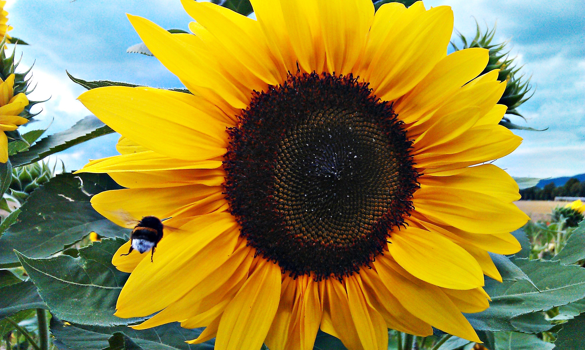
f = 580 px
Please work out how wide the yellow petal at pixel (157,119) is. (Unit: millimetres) Around 29 millimetres across.
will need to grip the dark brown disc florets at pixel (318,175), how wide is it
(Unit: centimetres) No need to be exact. That'd be about 11 centimetres.
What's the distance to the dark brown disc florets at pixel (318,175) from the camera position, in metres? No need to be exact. I'd say 0.31 metres.
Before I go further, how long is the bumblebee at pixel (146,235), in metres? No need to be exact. Somewhere around 0.02 metres.
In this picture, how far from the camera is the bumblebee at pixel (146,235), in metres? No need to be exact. I'd say 0.28 metres.
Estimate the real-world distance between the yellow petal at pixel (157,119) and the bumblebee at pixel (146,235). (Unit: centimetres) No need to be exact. Somewhere around 6 centimetres.
